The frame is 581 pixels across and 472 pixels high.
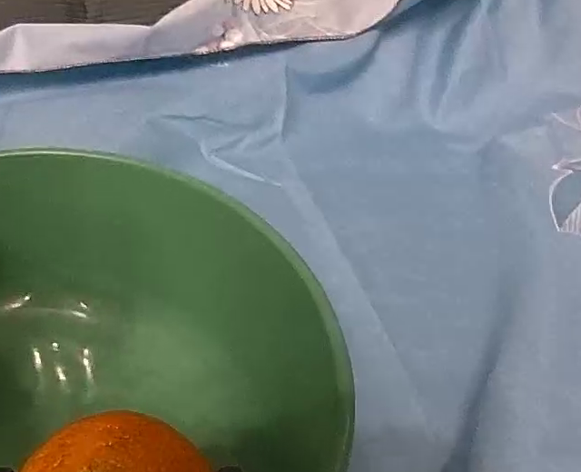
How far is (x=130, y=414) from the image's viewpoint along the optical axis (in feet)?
0.340

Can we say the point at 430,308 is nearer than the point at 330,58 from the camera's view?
Yes

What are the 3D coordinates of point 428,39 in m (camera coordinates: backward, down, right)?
(-0.507, -0.188, 0.141)

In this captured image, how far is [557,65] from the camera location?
49.3cm

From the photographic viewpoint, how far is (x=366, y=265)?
1.051 ft

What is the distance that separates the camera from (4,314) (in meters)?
0.221

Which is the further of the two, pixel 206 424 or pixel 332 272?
pixel 332 272

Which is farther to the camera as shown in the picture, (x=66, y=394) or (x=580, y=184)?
(x=580, y=184)

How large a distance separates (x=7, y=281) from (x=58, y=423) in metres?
0.070

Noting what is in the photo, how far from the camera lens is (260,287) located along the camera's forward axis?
0.198 meters

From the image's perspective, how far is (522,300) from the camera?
0.283 metres

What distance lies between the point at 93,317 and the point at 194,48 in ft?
1.050

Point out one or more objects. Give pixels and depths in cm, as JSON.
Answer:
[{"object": "green bowl", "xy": [213, 261], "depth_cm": 21.3}]

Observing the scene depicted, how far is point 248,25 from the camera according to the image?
0.480m

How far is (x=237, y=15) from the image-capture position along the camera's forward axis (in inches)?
18.63

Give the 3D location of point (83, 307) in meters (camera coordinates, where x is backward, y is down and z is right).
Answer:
(-0.231, 0.031, -0.090)

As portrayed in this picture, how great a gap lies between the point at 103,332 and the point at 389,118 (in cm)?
34.2

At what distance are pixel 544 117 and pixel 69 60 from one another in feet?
1.410
